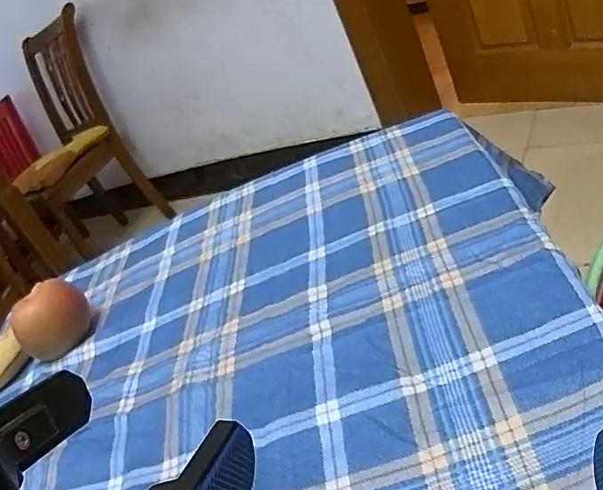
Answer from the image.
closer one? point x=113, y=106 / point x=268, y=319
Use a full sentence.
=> Of the two, point x=113, y=106 and point x=268, y=319, the one nearest the camera is point x=268, y=319.
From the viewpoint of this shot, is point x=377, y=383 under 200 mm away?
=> No.
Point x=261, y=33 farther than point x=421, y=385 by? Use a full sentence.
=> In this image, point x=261, y=33 is behind point x=421, y=385 by roughly 1298 mm.
